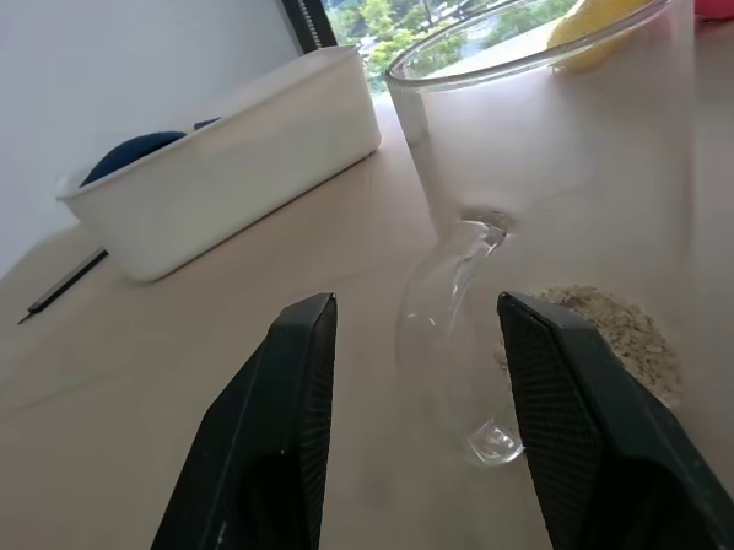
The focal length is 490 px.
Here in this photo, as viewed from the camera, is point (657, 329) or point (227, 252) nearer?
point (657, 329)

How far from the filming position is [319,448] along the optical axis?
7.2cm

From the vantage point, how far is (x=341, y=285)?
0.255 meters

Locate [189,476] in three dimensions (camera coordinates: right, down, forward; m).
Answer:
(-0.022, 0.025, 0.061)

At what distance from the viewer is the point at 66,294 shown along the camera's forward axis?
16.95 inches

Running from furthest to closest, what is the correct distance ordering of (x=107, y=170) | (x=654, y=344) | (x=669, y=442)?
(x=107, y=170) → (x=654, y=344) → (x=669, y=442)

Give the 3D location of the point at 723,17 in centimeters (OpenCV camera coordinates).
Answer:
(23.7, -17.1, 31.7)

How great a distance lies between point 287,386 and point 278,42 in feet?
2.794

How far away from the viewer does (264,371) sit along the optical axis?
70mm

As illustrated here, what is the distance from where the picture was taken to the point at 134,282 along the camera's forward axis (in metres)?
0.389

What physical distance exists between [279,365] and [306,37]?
0.821 m

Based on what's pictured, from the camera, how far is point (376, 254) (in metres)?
0.268

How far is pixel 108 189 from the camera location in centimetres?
33.0

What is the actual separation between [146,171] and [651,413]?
34.8 centimetres

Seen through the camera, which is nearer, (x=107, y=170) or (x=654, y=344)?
(x=654, y=344)

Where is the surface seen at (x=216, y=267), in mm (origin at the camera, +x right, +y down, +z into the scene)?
(-108, -6, 354)

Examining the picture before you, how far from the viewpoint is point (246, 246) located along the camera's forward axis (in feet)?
1.203

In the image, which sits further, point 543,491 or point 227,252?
point 227,252

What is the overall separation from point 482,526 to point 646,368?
0.217 feet

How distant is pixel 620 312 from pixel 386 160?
28.2cm

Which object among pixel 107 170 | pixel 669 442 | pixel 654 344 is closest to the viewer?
pixel 669 442

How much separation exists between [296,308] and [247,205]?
12.49 inches

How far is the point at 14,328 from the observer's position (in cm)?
40.5
